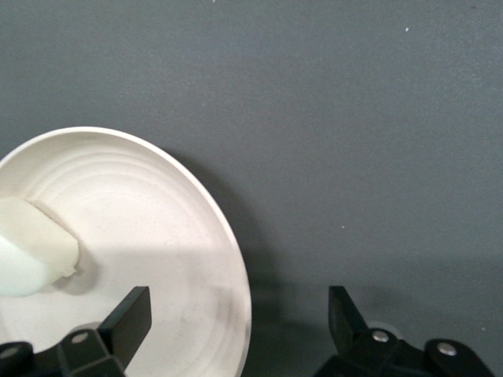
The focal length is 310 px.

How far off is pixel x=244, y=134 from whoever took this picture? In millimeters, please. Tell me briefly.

184 mm, roughly.

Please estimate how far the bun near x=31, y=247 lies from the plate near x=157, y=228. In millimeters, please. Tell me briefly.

Around 71 mm, point to point.

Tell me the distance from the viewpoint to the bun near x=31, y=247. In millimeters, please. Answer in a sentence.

Its depth is about 175 mm.

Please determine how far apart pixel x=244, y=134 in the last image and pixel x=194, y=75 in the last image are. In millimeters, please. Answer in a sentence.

It's about 49 mm.

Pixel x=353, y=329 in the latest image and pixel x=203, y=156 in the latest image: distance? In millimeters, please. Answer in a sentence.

I get 126 mm.

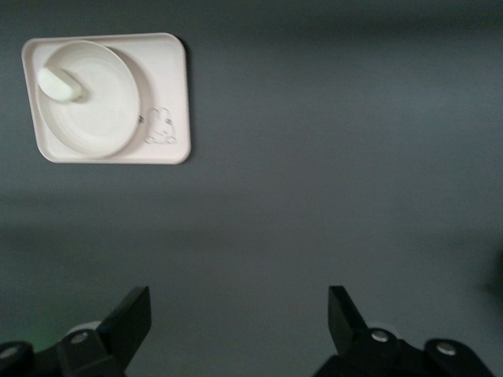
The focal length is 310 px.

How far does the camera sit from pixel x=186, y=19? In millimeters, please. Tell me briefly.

Maybe 499 mm.

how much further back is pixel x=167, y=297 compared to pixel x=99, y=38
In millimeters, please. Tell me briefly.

102 mm farther.

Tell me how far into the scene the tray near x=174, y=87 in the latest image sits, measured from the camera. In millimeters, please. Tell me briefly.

Close to 524 mm.

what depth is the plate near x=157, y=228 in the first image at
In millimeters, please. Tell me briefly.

Roughly 189 mm from the viewpoint.

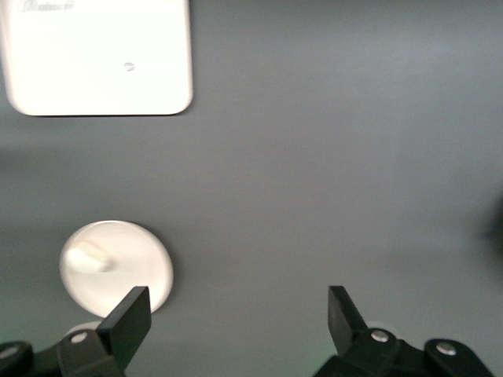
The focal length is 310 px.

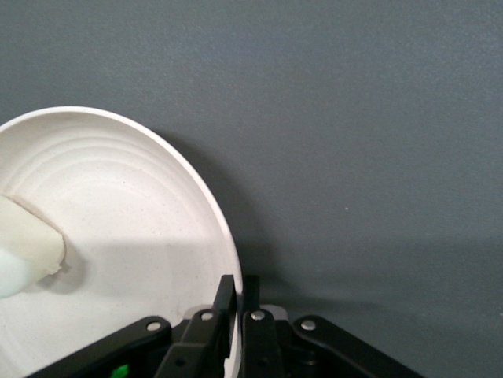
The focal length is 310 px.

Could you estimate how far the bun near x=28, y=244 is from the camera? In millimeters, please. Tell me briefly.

Roughly 169 mm.

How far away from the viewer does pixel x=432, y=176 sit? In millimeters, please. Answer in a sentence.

I'd say 152 mm.

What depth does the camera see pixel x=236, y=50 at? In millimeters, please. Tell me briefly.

About 164 mm.

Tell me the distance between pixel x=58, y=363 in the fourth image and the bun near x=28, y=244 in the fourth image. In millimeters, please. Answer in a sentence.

I'd say 102 mm.

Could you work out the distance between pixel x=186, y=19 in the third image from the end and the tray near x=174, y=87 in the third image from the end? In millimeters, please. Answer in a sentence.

The distance is about 110 mm.

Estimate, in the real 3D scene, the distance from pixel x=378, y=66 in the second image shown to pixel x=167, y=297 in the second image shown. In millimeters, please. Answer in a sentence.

The distance is about 582 mm.

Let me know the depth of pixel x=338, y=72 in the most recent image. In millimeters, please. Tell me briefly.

About 155 mm.

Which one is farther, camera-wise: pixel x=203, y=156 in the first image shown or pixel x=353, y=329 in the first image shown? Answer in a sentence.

That's pixel x=203, y=156 in the first image shown.

